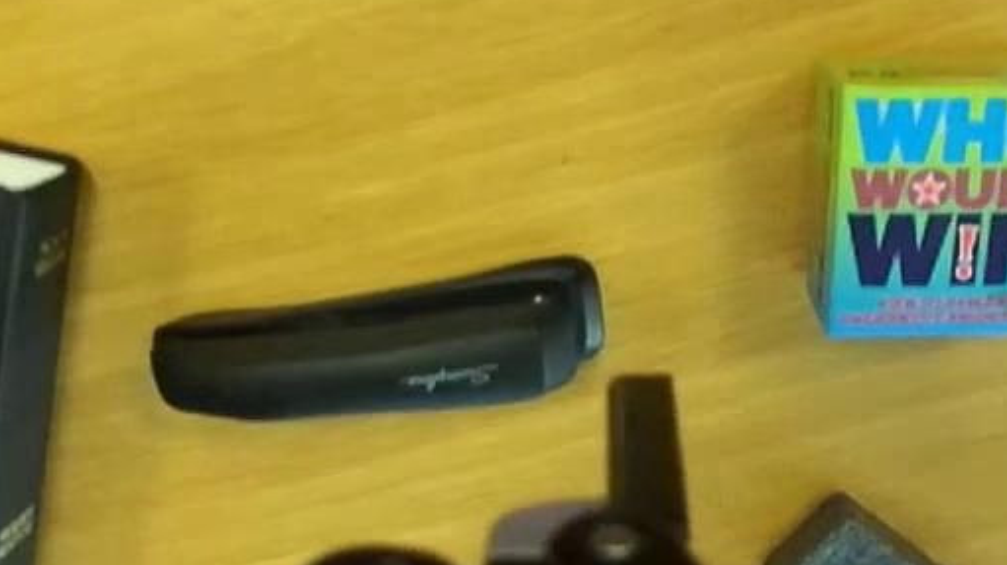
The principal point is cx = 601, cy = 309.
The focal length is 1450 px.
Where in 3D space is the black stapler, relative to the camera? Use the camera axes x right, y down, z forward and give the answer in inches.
-3.3, 0.5, 21.1
